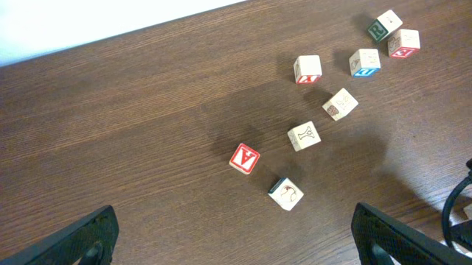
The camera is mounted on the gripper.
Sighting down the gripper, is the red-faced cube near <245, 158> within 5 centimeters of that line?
no
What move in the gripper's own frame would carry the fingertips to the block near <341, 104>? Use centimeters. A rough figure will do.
15 centimeters right; 4 centimeters down; 25 centimeters forward
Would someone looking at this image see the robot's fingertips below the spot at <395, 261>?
no
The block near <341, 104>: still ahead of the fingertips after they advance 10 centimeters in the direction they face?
yes
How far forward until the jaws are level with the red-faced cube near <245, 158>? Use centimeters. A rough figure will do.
around 19 centimeters
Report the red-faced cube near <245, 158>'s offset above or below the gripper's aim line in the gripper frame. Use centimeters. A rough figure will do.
9 centimeters down
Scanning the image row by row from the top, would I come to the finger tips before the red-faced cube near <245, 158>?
no
